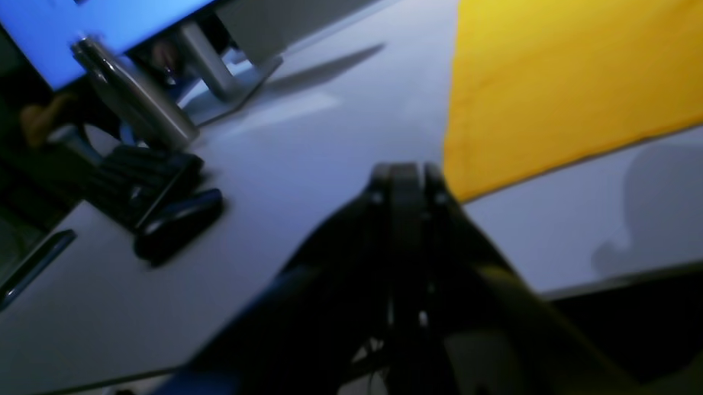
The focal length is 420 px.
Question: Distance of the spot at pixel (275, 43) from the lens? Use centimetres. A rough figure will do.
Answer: The spot at pixel (275, 43) sits about 103 cm away.

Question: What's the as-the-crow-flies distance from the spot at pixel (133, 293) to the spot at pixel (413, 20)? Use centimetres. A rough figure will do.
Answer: About 55 cm.

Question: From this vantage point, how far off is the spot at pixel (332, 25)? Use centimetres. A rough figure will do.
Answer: 97 cm or so.

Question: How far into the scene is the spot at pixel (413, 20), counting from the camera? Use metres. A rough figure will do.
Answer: I'd say 0.67 m.

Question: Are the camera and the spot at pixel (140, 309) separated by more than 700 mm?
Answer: No.

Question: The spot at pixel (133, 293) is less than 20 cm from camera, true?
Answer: No.

